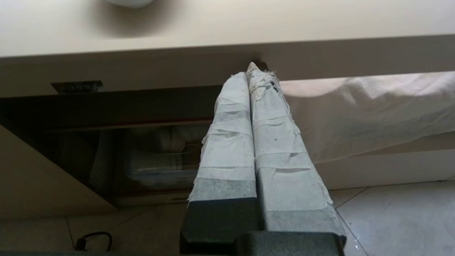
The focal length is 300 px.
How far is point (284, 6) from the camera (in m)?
0.37
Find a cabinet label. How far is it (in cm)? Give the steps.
Location: (78, 86)
Endpoints: (54, 88), (103, 85)
Size in pixels = sqrt((103 - 54)^2 + (88 - 85)^2) = 49 px
Actual size ≈ 6.6 cm
Distance from the camera = focal length * actual size / size in pixels = 300 * 6.6 / 49 = 40.4 cm
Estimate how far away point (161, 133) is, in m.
0.94
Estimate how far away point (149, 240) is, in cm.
104.3
